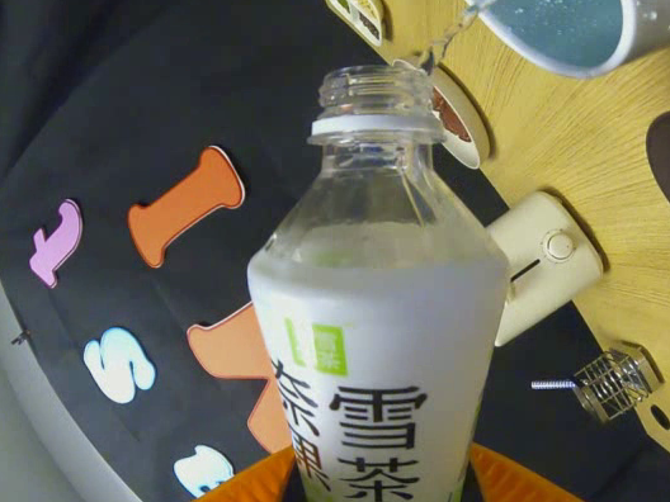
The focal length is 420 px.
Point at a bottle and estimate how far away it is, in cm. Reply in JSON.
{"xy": [381, 266], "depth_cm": 7.4}
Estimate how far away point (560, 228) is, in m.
0.392
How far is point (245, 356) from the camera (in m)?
0.747
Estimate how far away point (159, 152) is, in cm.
73.3
